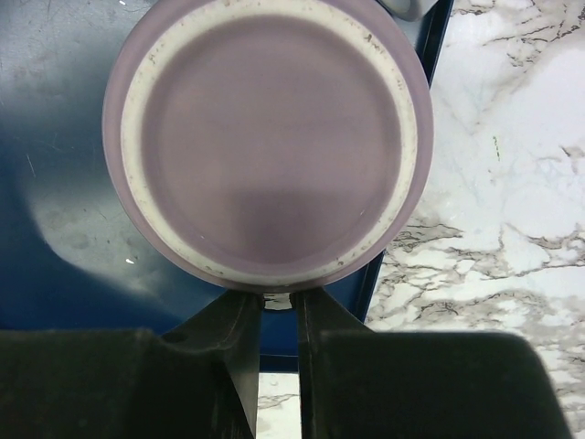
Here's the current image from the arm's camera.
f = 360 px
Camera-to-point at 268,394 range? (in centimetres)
roughly 24cm
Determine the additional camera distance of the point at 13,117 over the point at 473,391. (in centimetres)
roughly 13cm
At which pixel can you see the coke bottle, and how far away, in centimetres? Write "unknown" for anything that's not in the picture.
unknown
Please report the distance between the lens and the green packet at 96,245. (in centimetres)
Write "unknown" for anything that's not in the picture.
unknown
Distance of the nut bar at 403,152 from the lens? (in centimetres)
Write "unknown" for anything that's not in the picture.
unknown
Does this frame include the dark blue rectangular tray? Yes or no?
yes
